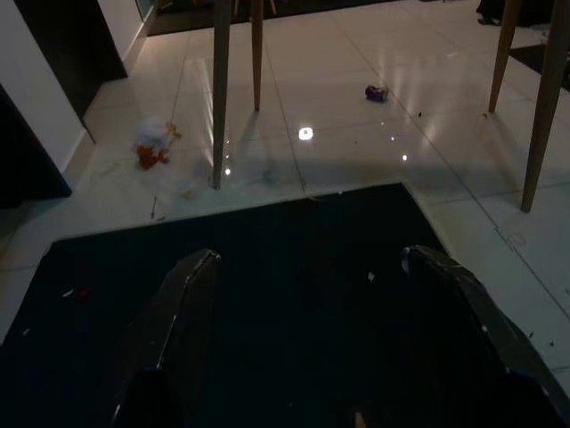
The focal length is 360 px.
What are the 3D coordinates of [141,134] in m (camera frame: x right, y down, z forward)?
(-0.603, -0.325, 1.482)

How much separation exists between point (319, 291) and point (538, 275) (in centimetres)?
58.1

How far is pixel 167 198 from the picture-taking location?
1.289 m

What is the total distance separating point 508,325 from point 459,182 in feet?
4.215

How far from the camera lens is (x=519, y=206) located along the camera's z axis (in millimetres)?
1134

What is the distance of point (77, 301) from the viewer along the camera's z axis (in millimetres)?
997

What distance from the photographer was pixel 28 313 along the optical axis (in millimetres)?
980

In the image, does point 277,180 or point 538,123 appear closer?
point 538,123

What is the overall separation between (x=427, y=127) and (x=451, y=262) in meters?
1.530

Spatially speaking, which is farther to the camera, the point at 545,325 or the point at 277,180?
the point at 277,180

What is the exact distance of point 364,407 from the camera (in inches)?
30.17

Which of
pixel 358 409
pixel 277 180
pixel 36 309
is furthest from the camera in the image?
pixel 277 180

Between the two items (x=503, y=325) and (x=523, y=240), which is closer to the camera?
(x=503, y=325)

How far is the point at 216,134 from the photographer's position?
118.2 cm

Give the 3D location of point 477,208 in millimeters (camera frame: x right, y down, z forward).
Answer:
(592, -18, 1140)

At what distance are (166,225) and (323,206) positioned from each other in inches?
20.36

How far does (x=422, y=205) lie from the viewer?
1165 millimetres

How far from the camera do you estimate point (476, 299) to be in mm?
78

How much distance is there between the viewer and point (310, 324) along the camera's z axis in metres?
0.899

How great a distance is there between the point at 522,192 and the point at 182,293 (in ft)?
4.434

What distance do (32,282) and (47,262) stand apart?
0.074 meters

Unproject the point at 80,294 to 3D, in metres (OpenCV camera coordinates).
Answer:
(-0.583, 0.226, 1.013)

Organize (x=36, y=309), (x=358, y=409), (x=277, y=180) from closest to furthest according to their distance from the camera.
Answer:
(x=358, y=409), (x=36, y=309), (x=277, y=180)
